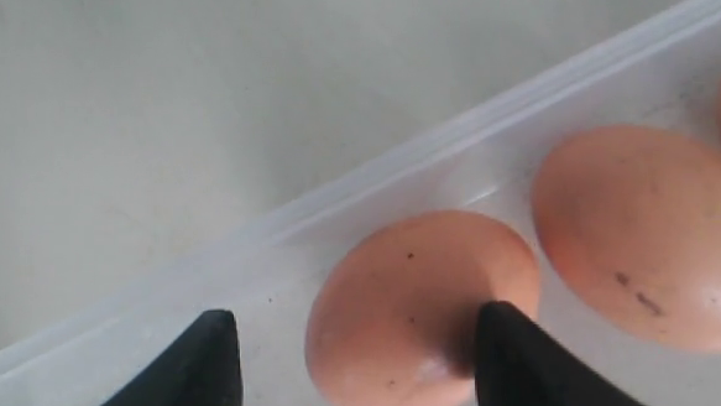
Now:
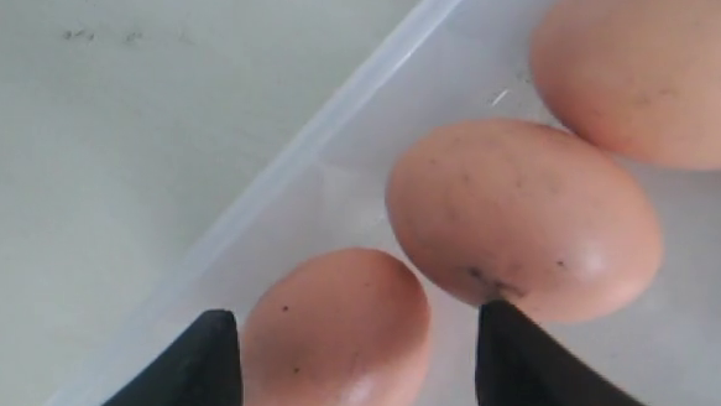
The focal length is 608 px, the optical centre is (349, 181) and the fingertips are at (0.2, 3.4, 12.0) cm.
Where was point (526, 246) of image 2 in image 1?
[689, 273]
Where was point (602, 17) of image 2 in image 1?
out of view
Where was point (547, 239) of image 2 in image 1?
[712, 273]
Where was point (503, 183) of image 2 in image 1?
[694, 208]
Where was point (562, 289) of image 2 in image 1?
[702, 321]
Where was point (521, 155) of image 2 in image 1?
[719, 188]
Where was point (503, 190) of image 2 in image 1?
[692, 214]
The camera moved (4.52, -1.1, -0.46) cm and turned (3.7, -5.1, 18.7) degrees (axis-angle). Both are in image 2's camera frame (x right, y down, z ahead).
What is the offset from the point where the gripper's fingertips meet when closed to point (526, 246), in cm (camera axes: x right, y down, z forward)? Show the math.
In image 1: (689, 273)
Lens distortion: small
Corrected for the turn = (689, 273) rotated by (-3.7, 5.1, -18.7) degrees = (785, 188)
Disparity in x = 785 − 526 = 259 px
Pixels from centre = 785 − 349 = 436 px
Depth = (focal length × move right − pixels from centre × move ahead) / disparity = (608 × 4.52 − 436 × (-0.46)) / 259 = (2748.16 − (-200.56)) / 259 = 2948.72 / 259 = 11.4 cm
Right of the camera = (x − centre x) × depth / focal length = (526 − 349) × 11.4 / 608 = 3.3 cm
Down from the camera = (y − centre y) × depth / focal length = (246 − 181) × 11.4 / 608 = 1.2 cm
Offset = (right, down, depth) − fingertips = (3.3, 1.2, 11.4) − (0.2, 3.4, 12.0) = (3.1, -2.2, -0.6) cm
If I closed now, would that point be between the fingertips? no
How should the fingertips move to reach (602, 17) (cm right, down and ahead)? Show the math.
In image 1: out of view, so can't triangulate
Depth ≈ 12.1 cm
Right of the camera = (x − centre x) × depth / focal length = (602 − 349) × 12.1 / 608 = 5.0 cm
Down from the camera = (y − centre y) × depth / focal length = (17 − 181) × 12.1 / 608 = -3.3 cm
Offset = (right, down, depth) − fingertips = (5.0, -3.3, 12.1) − (0.2, 3.4, 12.0) = (4.8, -6.7, 0.1) cm
If I closed now, would that point be between the fingertips? no
